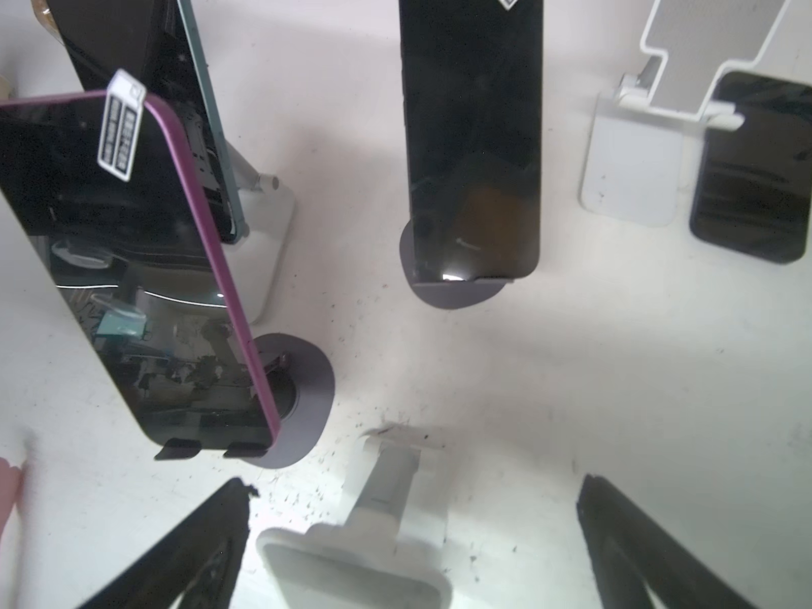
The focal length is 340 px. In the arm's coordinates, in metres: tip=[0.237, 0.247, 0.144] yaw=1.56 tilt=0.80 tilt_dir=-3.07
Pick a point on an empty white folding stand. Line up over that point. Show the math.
Empty white folding stand: at (354, 566)
Going straight down, the gripper lands at: (431, 454)
Gap right in the picture ~ -0.021 m
Gap up in the picture ~ -0.022 m
Picture right, in the arm's axes = (cos(yaw), sin(yaw)) = (cos(1.56), sin(1.56)) = (0.011, 1.000)
Picture up, in the arm's axes = (-sin(yaw), cos(yaw)) = (-1.000, 0.011)
Move = gap right * picture right + gap up * picture up = -0.021 * (0.011, 1.000) + (-0.022) * (-1.000, 0.011) = (0.022, -0.021) m
Target = tip + move = (0.237, 0.247) + (0.022, -0.021) = (0.259, 0.226) m
Distance to move = sqrt(0.022**2 + (-0.021)**2) = 0.030 m
Lined up to begin with (within 0.02 m)? 0.030 >= 0.02, so no
